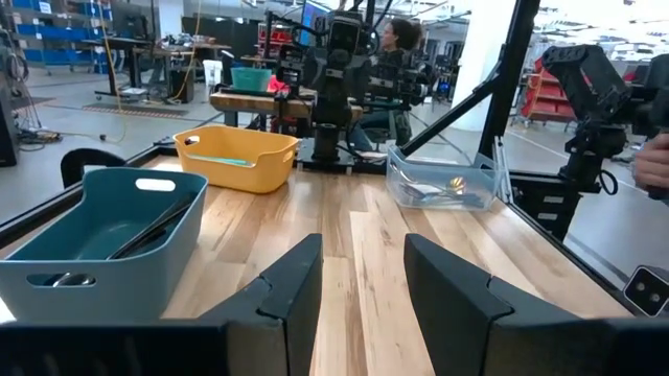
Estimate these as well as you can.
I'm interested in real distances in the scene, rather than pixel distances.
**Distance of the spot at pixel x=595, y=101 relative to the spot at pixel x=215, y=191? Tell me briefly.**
Approximately 80.5 cm.

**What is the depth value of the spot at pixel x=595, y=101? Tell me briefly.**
Approximately 72.3 cm.

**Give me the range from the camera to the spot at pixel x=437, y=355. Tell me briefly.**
Approximately 8.2 cm.

